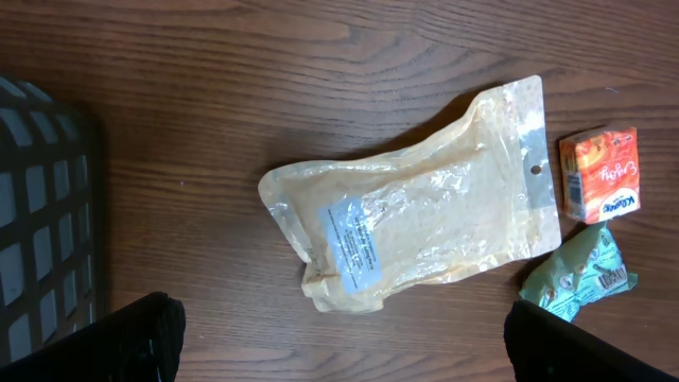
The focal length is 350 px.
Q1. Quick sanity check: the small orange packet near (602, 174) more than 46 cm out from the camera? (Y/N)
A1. N

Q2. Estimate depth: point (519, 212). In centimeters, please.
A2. 29.4 cm

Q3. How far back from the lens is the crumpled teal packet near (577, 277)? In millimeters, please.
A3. 296 mm

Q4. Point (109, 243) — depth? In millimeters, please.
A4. 277 mm

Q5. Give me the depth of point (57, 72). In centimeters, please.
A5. 24.4 cm

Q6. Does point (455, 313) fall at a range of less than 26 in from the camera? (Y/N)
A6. Y

